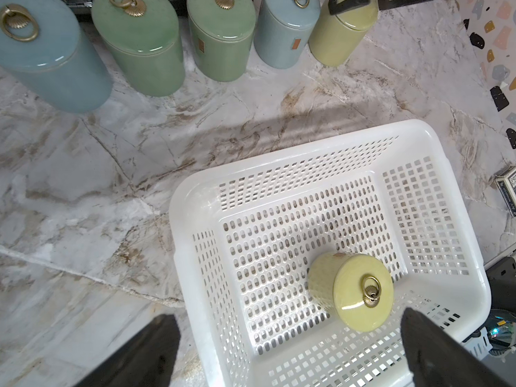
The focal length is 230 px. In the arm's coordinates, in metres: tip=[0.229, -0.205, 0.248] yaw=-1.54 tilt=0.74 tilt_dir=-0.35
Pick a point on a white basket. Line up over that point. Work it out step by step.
White basket: pixel (192, 210)
Going straight down, the gripper lands at: (234, 268)
Gap right in the image: about -0.050 m
Gap up in the image: about 0.059 m
Image right, in the arm's axes = (cos(yaw), sin(yaw)) = (cos(-1.54), sin(-1.54)) = (0.031, -1.000)
Image up, in the arm's axes = (-sin(yaw), cos(yaw)) = (1.000, 0.031)
Move = gap right * image right + gap up * image up = -0.050 * (0.031, -1.000) + 0.059 * (1.000, 0.031) = (0.057, 0.052) m
Target = tip + move = (0.229, -0.205) + (0.057, 0.052) = (0.286, -0.153) m
Length of the move = sqrt(0.057^2 + 0.052^2) = 0.077 m
Lined up to begin with (within 0.02 m)? 0.077 >= 0.02, so no
